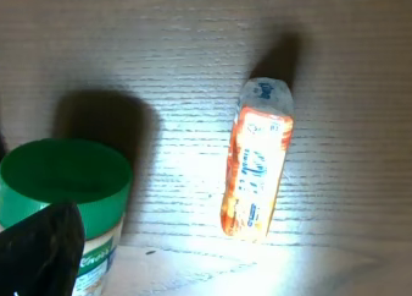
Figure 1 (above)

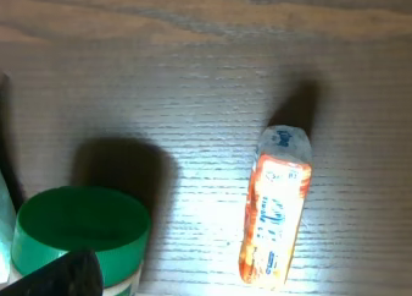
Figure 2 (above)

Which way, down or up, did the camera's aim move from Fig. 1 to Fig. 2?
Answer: up
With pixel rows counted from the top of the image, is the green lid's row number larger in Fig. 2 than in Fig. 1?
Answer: yes
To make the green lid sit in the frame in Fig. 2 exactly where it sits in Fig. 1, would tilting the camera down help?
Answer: yes
